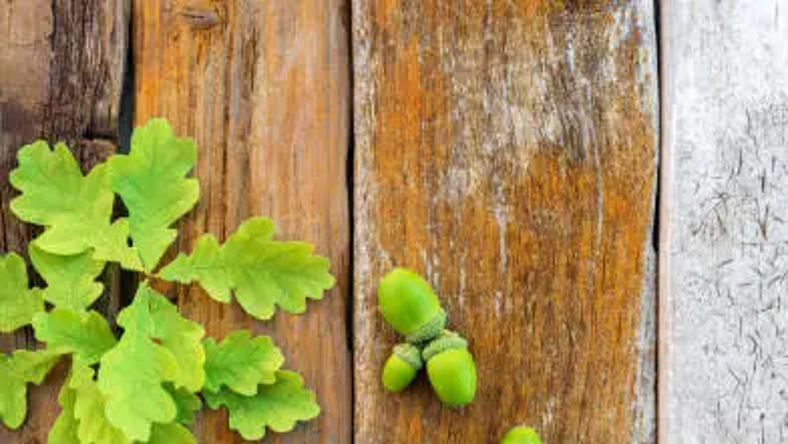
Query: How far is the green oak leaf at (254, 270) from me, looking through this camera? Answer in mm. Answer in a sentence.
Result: In camera coordinates, the green oak leaf at (254, 270) has a depth of 550 millimeters.
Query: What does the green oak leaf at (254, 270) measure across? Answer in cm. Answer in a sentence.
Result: To fit around the green oak leaf at (254, 270), the fingers should spread 2.9 centimeters.
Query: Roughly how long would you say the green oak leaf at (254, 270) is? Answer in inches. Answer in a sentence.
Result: The maximum extent of the green oak leaf at (254, 270) is roughly 2.0 inches.
